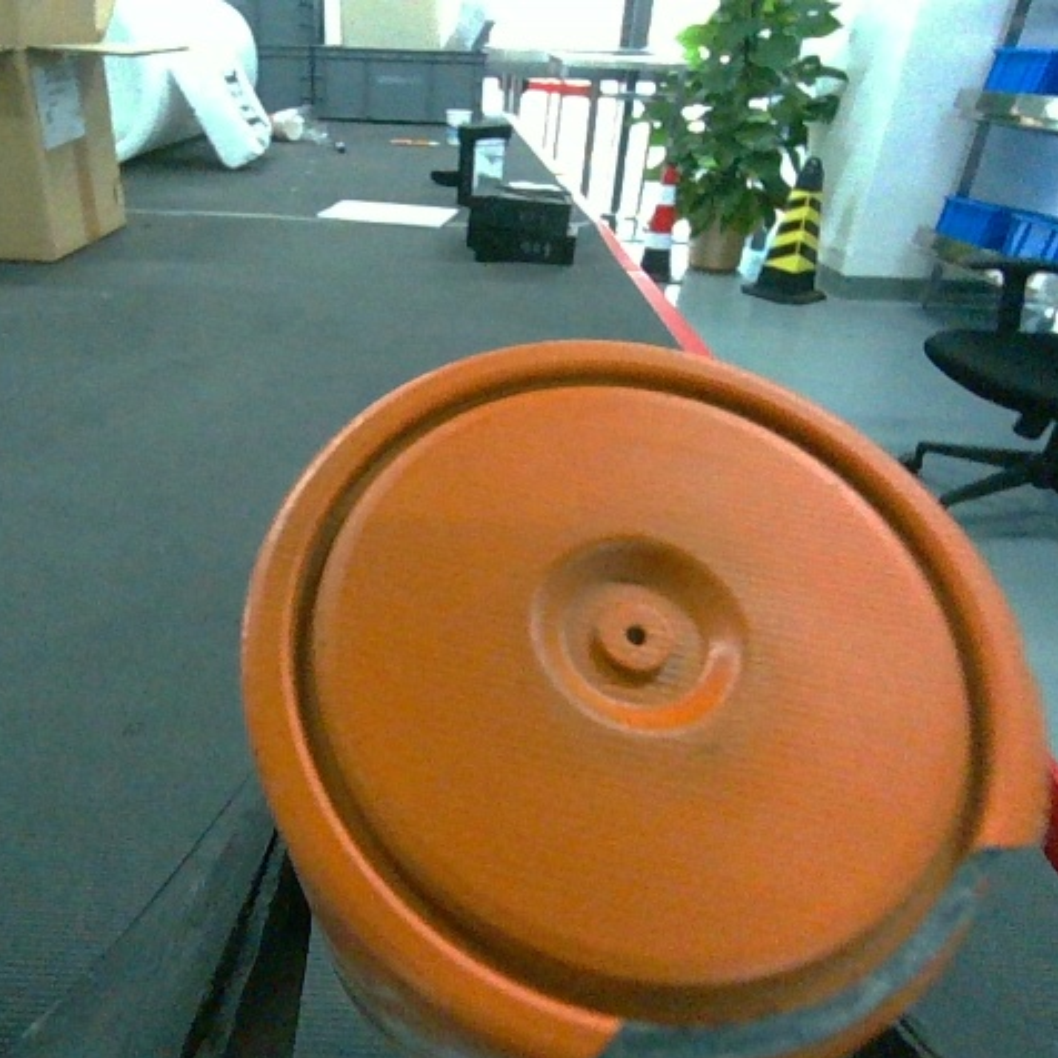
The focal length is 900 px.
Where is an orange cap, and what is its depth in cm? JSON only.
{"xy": [643, 712], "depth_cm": 6.3}
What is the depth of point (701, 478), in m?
0.064
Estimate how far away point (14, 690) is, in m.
0.434
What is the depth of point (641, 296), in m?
1.089
